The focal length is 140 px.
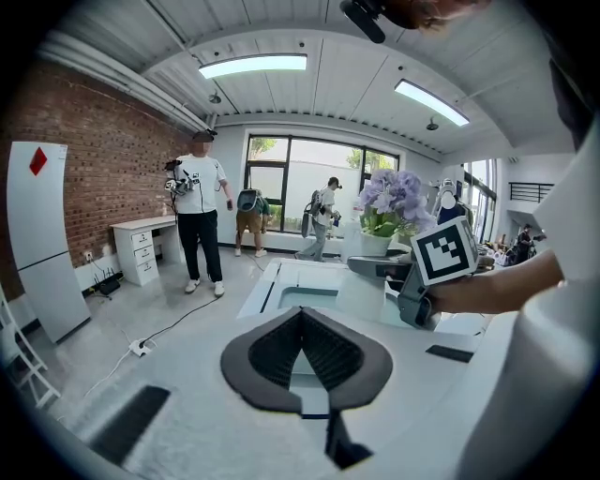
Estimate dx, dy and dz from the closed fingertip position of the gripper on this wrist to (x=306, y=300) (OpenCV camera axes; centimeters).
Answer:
(0.8, 11.5, 25.1)

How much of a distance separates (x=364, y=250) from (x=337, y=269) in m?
0.363

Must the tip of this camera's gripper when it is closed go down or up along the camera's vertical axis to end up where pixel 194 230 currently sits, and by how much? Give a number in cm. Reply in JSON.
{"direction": "up", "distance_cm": 13.0}

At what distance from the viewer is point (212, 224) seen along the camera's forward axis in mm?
1297

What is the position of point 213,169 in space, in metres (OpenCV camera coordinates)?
(-0.857, -0.679, 1.195)

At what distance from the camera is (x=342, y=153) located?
2.751 meters

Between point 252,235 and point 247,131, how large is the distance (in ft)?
7.252

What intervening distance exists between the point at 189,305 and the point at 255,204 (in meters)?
1.656

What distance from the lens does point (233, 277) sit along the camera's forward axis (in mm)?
1851

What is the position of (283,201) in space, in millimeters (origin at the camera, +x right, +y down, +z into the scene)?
(-351, -786, 2967)

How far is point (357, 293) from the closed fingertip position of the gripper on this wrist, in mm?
154

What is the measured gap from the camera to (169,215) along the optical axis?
1823 millimetres

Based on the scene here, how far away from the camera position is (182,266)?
1.802 metres

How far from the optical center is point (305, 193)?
9.703 ft

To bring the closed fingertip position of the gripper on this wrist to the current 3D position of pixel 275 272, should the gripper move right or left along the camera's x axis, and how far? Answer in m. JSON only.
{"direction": "left", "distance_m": 0.098}

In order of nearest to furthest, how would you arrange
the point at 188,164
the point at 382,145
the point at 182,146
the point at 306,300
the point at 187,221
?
the point at 306,300 < the point at 188,164 < the point at 187,221 < the point at 182,146 < the point at 382,145

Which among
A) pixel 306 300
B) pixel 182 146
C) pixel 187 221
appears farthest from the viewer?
pixel 182 146

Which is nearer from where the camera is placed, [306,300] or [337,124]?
[306,300]

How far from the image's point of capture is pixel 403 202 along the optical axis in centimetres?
18.2

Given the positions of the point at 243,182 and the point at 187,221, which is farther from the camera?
the point at 243,182

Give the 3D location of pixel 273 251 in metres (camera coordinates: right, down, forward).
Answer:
(-0.564, 0.297, 2.948)

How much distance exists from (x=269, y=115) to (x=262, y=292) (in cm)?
318.2

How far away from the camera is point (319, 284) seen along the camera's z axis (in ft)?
1.483

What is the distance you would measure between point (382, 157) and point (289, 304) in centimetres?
367.8

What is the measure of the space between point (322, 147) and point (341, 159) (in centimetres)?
48.3

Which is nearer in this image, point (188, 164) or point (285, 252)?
point (188, 164)

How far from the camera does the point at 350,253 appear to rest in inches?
103.70
